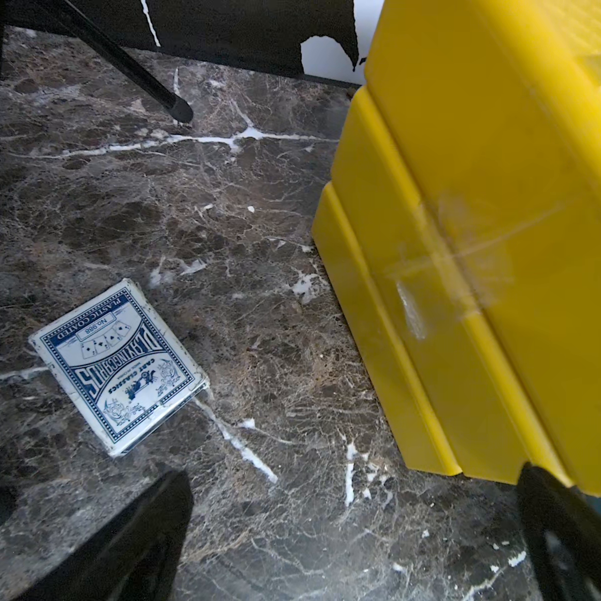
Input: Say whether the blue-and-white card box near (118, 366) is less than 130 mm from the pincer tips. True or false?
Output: false
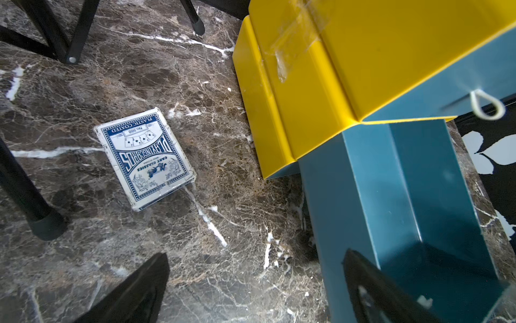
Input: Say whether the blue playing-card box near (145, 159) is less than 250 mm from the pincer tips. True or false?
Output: true
